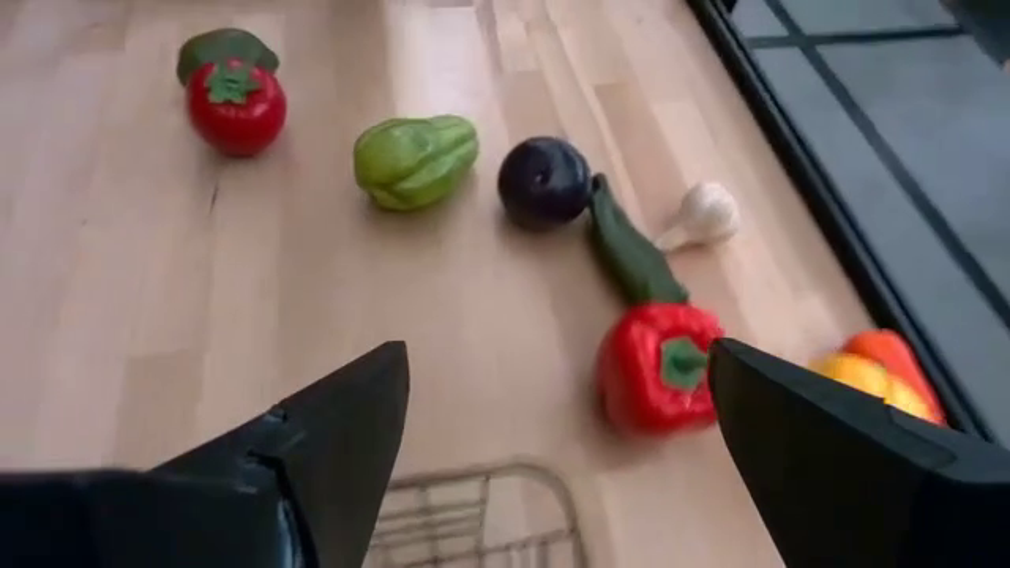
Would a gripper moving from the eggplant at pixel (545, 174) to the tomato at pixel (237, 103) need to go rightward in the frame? No
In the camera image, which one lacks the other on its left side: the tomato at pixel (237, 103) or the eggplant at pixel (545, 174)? The tomato
